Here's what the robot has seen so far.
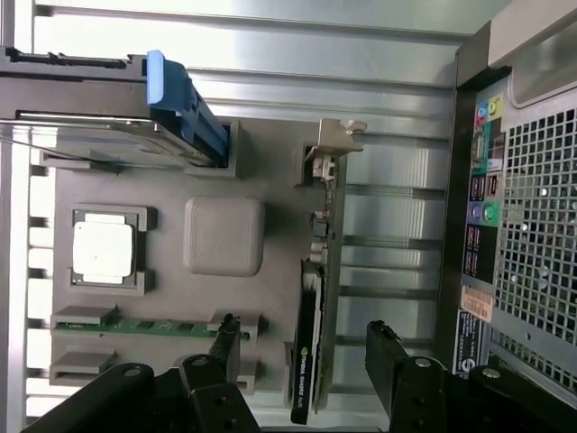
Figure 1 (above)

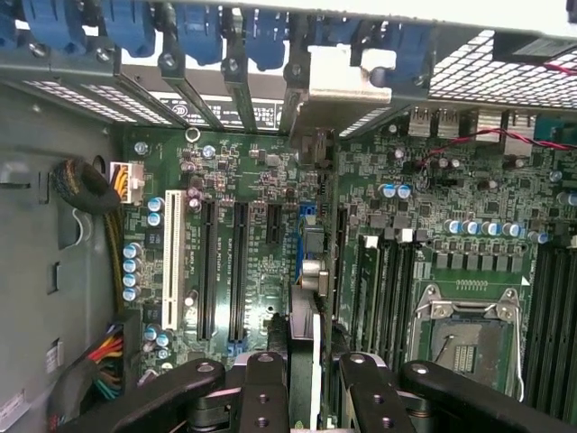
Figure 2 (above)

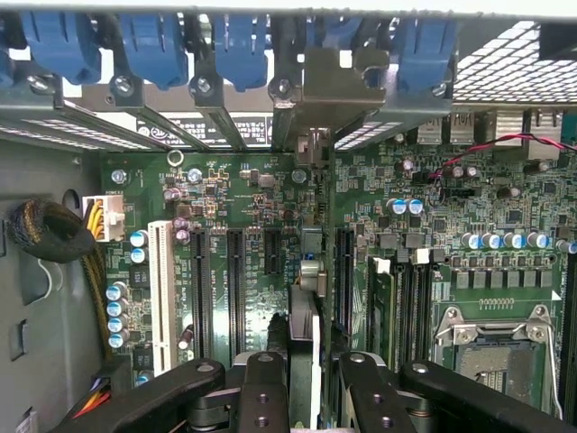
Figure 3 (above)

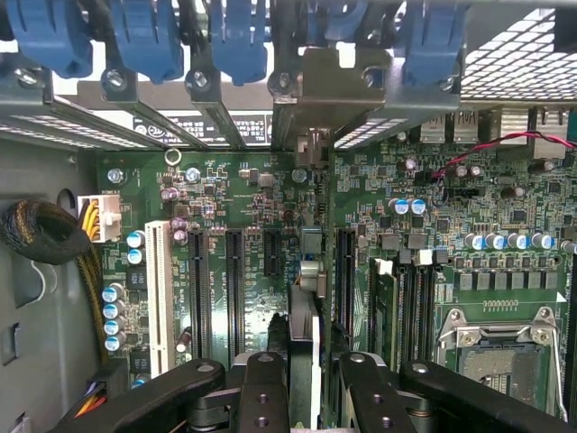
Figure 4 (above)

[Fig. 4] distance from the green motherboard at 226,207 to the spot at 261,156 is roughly 3.4 cm
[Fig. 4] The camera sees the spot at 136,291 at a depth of 19.6 cm.
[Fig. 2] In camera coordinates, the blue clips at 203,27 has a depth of 9.8 cm.
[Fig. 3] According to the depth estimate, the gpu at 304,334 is 13.3 cm from the camera.
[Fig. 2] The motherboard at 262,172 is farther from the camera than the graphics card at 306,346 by 9.9 cm.
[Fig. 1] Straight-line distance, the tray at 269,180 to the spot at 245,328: 10.8 cm.
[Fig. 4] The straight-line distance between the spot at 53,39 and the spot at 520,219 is 22.8 cm.
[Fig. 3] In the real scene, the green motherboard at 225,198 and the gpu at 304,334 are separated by 9.6 cm, point to point.
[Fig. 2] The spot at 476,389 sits 9.0 cm from the camera.
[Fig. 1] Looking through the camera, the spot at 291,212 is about 26.9 cm away.
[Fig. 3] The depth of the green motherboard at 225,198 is 19.9 cm.
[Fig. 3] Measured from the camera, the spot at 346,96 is 9.1 cm away.
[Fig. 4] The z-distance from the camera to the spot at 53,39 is 7.1 cm.
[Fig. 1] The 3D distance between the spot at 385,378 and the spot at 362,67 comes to 23.0 cm.
